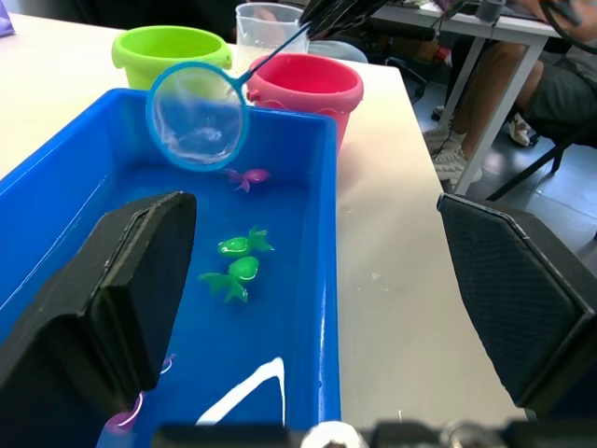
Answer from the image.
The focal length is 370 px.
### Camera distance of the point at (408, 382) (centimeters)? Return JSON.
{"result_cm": 22.0}

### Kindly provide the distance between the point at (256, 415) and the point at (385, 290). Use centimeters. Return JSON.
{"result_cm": 13.2}

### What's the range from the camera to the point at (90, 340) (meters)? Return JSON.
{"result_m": 0.056}

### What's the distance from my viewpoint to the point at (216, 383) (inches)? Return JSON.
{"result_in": 7.9}

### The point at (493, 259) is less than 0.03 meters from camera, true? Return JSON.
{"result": false}

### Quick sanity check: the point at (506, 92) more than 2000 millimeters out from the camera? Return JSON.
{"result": false}

